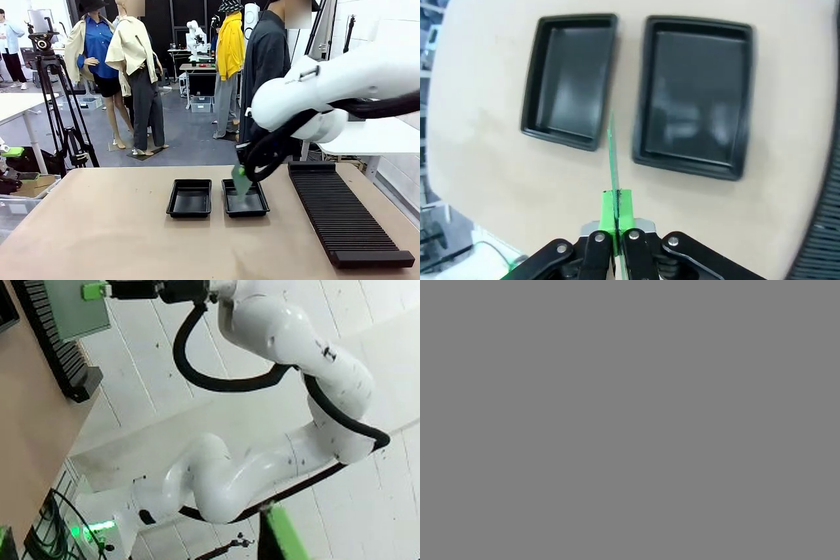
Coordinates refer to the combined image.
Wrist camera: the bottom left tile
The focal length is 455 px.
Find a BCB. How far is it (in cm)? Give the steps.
Position in the image: (74, 295)
Endpoints: (51, 304), (103, 289)
Size in the image = √((103 − 51)² + (304 − 289)²) = 54 px
Real size ≈ 7.6 cm
Depth = focal length × real size ÷ size in the image = 455 × 7.6 ÷ 54 = 64.0 cm
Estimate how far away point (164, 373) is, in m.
2.123
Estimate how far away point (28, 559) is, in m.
0.790
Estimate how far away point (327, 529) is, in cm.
231.4
